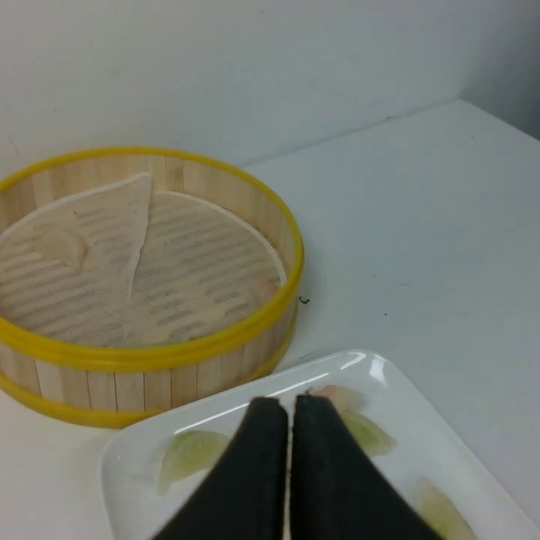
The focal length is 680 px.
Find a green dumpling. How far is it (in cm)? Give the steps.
Location: (197, 447)
Endpoints: (160, 470), (222, 435)
Size in pixels = √((222 - 160)² + (470 - 435)²) = 71 px
Actual size ≈ 4.7 cm
Depth = focal length × actual size / size in pixels = 680 × 4.7 / 71 = 45.0 cm
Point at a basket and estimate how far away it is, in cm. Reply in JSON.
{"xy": [127, 252], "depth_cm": 55.3}
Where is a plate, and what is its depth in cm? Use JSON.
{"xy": [430, 454], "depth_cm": 47.1}
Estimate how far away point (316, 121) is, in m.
0.77
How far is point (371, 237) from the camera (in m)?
0.67
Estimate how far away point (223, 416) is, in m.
0.47
